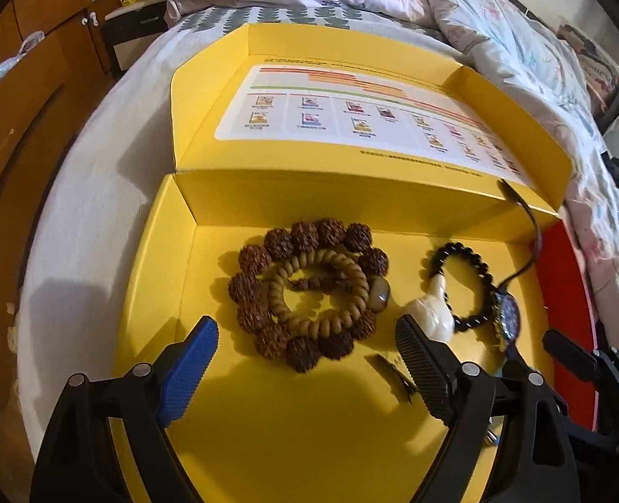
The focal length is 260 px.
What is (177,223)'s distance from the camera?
14.0 centimetres

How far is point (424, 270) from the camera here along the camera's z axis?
171 mm

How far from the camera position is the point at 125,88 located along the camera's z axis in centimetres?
23.1

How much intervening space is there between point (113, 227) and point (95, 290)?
4.8cm

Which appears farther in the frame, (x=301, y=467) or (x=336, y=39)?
(x=336, y=39)

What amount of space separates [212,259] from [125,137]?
0.535ft

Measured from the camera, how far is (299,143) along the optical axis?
0.15m

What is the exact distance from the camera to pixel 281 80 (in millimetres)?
207

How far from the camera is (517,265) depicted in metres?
0.18

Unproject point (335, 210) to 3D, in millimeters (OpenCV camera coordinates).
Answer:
(17, -26, 161)

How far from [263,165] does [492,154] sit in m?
0.21

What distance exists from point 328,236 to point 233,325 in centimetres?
7.9

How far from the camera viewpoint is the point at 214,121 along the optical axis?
154 millimetres

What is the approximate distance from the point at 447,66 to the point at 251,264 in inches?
15.39

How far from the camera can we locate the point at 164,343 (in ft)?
0.40

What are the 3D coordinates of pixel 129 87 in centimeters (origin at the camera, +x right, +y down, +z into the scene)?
(-24.3, -22.4, 22.9)

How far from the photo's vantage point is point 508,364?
121mm

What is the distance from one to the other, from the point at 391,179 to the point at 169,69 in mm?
319

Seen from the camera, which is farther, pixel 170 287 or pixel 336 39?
pixel 336 39

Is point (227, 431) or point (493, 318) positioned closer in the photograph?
point (227, 431)

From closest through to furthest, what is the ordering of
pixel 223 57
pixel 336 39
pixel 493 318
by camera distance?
pixel 493 318 < pixel 223 57 < pixel 336 39

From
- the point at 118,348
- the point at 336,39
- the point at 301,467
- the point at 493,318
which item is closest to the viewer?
the point at 118,348

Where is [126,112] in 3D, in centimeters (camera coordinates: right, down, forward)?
(-20.5, -15.7, 20.1)
